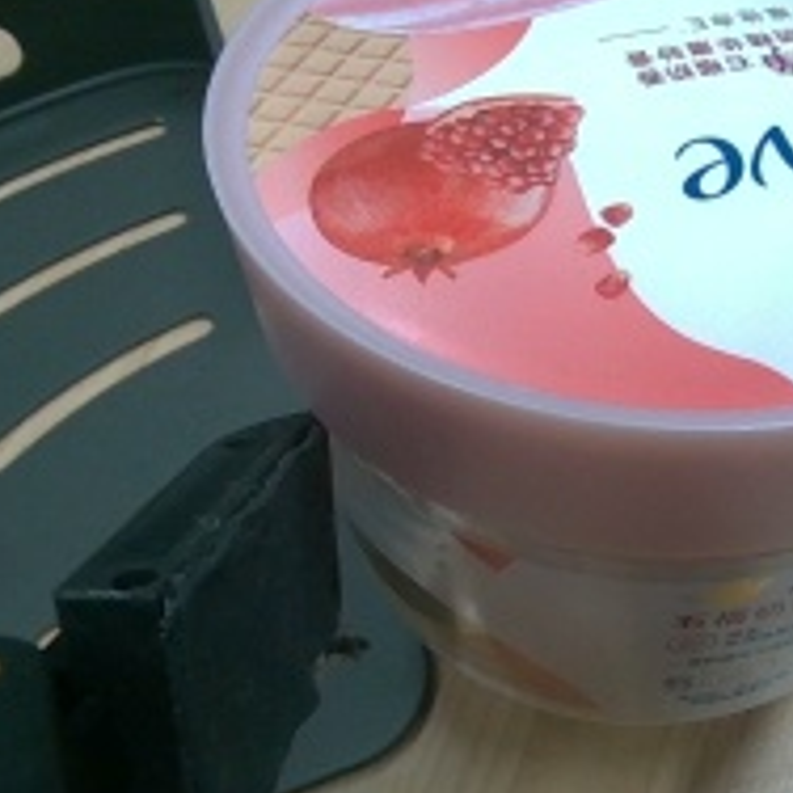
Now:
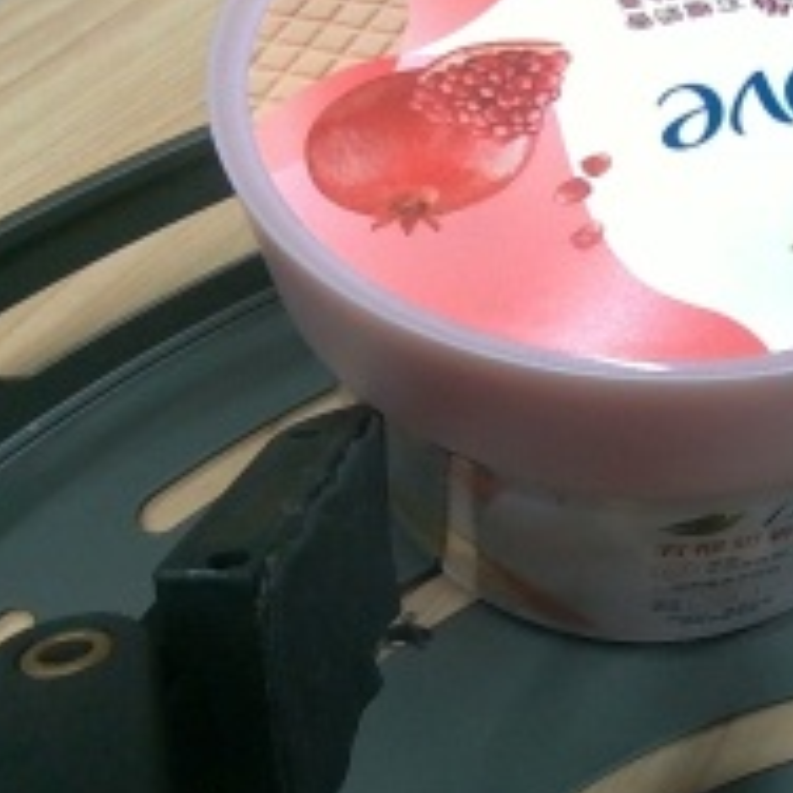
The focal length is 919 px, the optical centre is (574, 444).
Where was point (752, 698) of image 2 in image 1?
[168, 317]
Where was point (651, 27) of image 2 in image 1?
moved
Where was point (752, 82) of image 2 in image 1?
moved
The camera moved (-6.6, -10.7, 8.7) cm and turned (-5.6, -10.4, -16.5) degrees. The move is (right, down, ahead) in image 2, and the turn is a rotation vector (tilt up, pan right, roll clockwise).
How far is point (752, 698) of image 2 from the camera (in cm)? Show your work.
Same point in image 1: (168, 317)
Lens distortion: small
Without the rotation = (168, 317) rotated by (5.6, 10.4, 16.5) degrees = (408, 151)
Disparity in y = 151 - 698 = -547 px
Pixels from centre = 151 - 444 = -293 px
Depth = (focal length * move down - pixels from centre * move ahead) / disparity = (919 * (-10.7) - (-293) * 8.7) / (-547) = (-9833.3 - (-2549.1)) / (-547) = -7284.2 / (-547) = 13.3 cm
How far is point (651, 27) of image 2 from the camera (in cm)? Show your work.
Same point in image 1: it moved, so can't triangulate
Depth by eye ~ 9.8 cm
